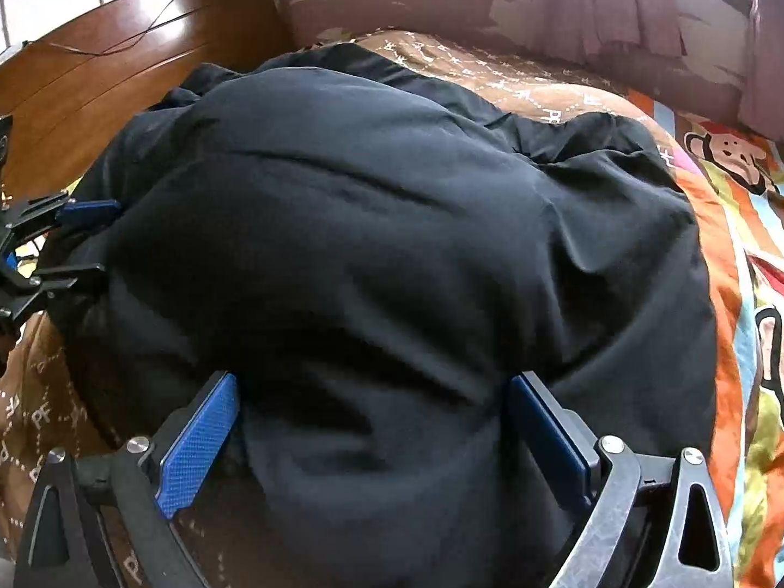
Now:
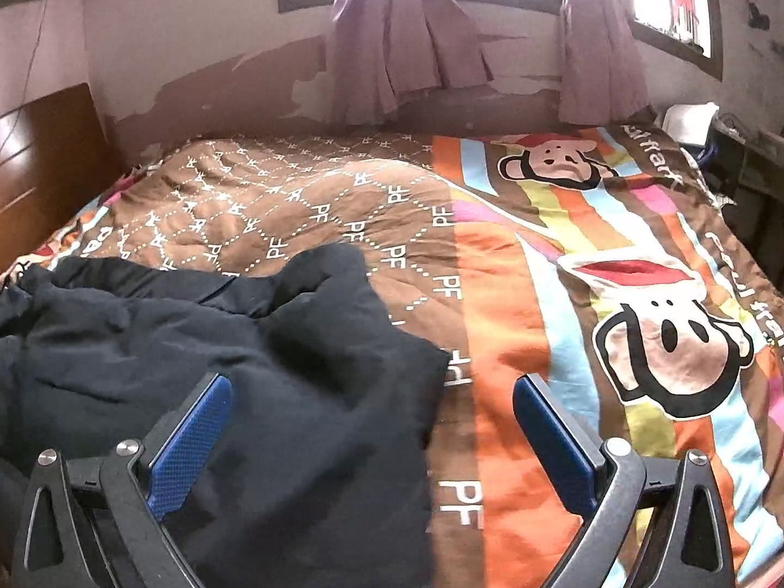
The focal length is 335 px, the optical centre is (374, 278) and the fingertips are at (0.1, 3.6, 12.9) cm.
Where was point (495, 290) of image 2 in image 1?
[707, 234]
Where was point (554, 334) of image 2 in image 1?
[743, 291]
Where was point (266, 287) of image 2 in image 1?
[548, 133]
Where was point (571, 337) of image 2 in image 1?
[750, 303]
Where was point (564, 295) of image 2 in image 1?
[746, 267]
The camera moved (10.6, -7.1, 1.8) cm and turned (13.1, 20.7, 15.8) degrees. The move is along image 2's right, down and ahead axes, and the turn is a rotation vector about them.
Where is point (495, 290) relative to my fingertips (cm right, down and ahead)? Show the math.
Match in image 1: (707, 234)
Lens distortion: too large to triangulate
Depth ≈ 29.1 cm
Right of the camera ≈ 11.0 cm
Down from the camera ≈ 1.1 cm
From the fingertips = (right, down, depth) - fingertips = (11.0, 1.1, 29.1) - (0.1, 3.6, 12.9) = (10.9, -2.5, 16.2) cm
Would closing now pinch that exact spot? no
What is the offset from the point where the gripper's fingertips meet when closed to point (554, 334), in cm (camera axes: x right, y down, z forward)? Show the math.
Match in image 1: (743, 291)
Lens distortion: too large to triangulate
Depth ≈ 25.4 cm
Right of the camera ≈ 15.4 cm
Down from the camera ≈ 4.8 cm
From the fingertips = (right, down, depth) - fingertips = (15.4, 4.8, 25.4) - (0.1, 3.6, 12.9) = (15.3, 1.2, 12.5) cm
Would closing now pinch that exact spot? no
